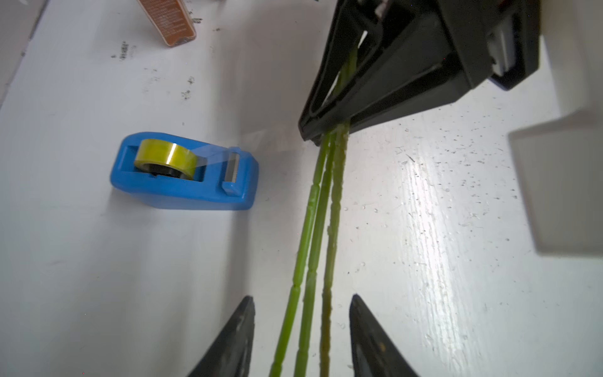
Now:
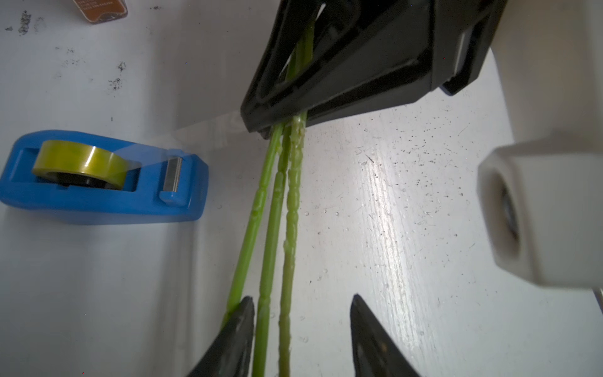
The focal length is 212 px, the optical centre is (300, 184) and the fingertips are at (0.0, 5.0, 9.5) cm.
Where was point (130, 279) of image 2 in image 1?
[197, 256]
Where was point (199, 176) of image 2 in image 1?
[251, 171]
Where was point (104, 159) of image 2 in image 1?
[182, 154]
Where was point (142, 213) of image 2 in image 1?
[207, 200]
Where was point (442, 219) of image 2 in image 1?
[491, 222]
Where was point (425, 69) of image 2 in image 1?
[454, 70]
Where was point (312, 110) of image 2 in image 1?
[354, 117]
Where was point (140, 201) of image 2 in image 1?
[206, 189]
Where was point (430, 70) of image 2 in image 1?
[461, 70]
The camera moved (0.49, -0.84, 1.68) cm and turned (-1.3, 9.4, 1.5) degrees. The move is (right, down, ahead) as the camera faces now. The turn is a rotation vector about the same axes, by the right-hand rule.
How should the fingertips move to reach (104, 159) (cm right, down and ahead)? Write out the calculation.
Match in image 1: (182, 154)
Lens distortion: small
Corrected for the turn = (182, 154) rotated by (1.3, -9.4, -1.5) degrees = (130, 149)
Parallax in x = 130 − 104 = 26 px
Pixels from centre = 130 − 300 = -170 px
Depth = (focal length × move right − pixels from centre × move ahead) ÷ parallax = (212 × 0.49 − (-170) × 1.68) ÷ 26 = (103.88 − (-285.6)) ÷ 26 = 389.48 ÷ 26 = 15.0 cm
Right of the camera ≈ -13.9 cm
Down from the camera ≈ -1.6 cm
From the fingertips = (right, down, depth) − fingertips = (-13.9, -1.6, 15.0) − (0.0, 5.0, 9.5) = (-13.9, -6.6, 5.5) cm
Between the fingers? no
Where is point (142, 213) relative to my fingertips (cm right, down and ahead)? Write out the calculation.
Match in image 1: (207, 200)
Lens distortion: small
Corrected for the turn = (207, 200) rotated by (1.3, -9.4, -1.5) degrees = (163, 200)
Parallax in x = 163 − 142 = 21 px
Pixels from centre = 163 − 300 = -137 px
Depth = (focal length × move right − pixels from centre × move ahead) ÷ parallax = (212 × 0.49 − (-137) × 1.68) ÷ 21 = (103.88 − (-230.16)) ÷ 21 = 334.04 ÷ 21 = 15.9 cm
Right of the camera = (x − centre x) × depth ÷ focal length = (142 − 300) × 15.9 ÷ 212 = -11.9 cm
Down from the camera = (y − centre y) × depth ÷ focal length = (213 − 184) × 15.9 ÷ 212 = 2.2 cm
From the fingertips = (right, down, depth) − fingertips = (-11.9, 2.2, 15.9) − (0.0, 5.0, 9.5) = (-11.9, -2.8, 6.4) cm
Between the fingers? no
